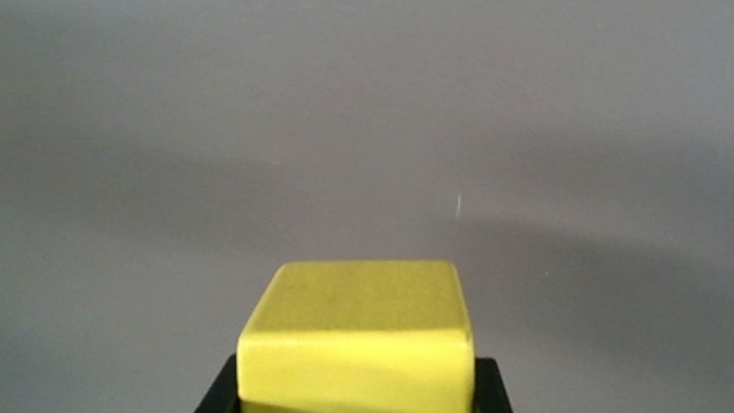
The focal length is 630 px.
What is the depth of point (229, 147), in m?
0.342
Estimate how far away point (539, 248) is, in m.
0.339
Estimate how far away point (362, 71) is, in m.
0.325
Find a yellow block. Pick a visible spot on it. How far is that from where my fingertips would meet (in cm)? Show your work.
Where the fingertips would meet: pixel (367, 392), depth ≈ 16.4 cm
Yellow block: pixel (356, 348), depth ≈ 13.9 cm
Forward = object depth - fingertip depth = 13.9 - 16.4 = -2.5 cm
Right of the fingertips ≈ -0.1 cm
Down from the fingertips ≈ -1.9 cm
Total distance = sqrt(forward^2 + right^2 + down^2) = sqrt((-2.5)^2 + (-0.1)^2 + (-1.9)^2) = 3.1 cm
